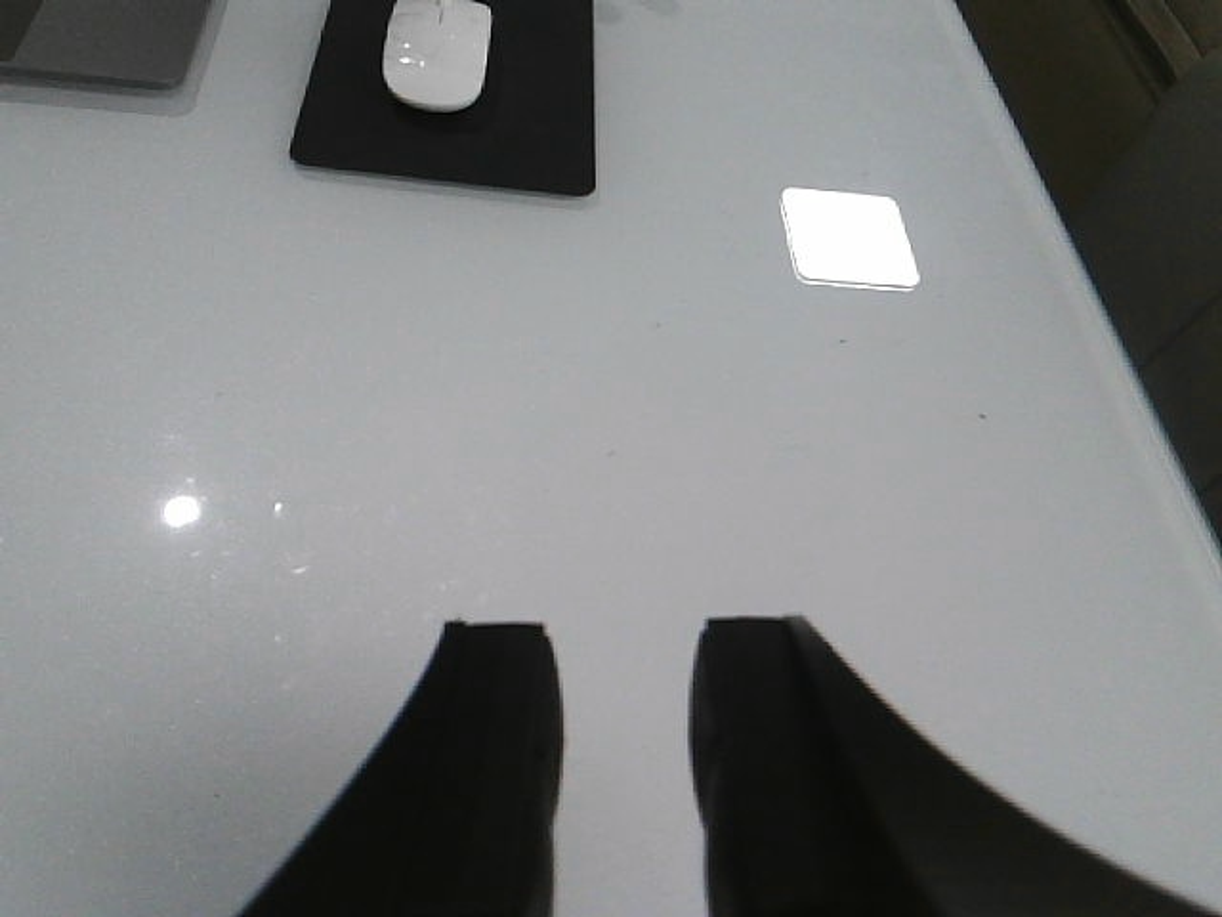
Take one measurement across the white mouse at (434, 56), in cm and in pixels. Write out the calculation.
Real size ~ 5.9 cm
Endpoints: (382, 56), (487, 56)
Size in the image = 487 - 382 = 105 px
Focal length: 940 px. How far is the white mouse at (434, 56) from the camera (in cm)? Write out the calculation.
Depth = focal length * real size / size in the image = 940 * 5.9 / 105 = 52.8 cm
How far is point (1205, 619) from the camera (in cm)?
42.2
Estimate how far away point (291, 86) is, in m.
0.535
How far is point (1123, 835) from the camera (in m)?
0.359
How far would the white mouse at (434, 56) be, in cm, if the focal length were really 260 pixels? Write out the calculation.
Depth = focal length * real size / size in the image = 260 * 5.9 / 105 = 14.6 cm
